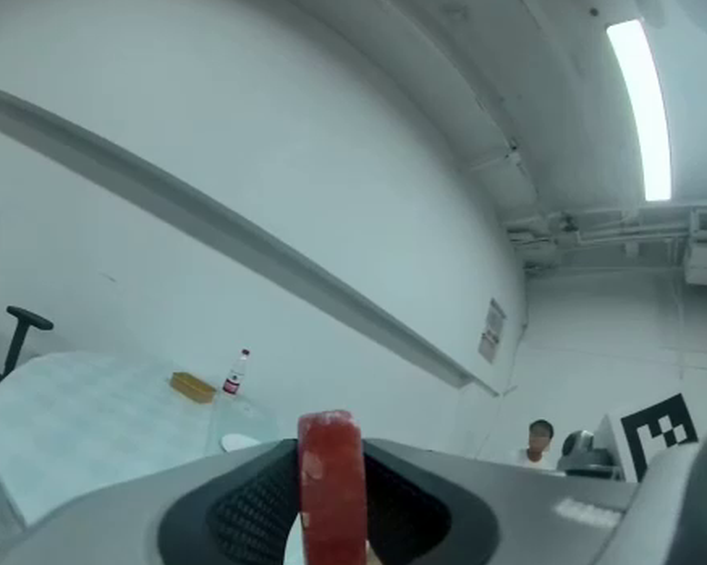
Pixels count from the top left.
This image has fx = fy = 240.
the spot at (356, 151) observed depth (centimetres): 149.6
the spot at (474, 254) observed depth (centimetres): 222.3
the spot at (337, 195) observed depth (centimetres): 138.8
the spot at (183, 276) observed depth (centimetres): 101.9
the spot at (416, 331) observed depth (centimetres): 169.3
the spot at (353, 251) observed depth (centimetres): 142.3
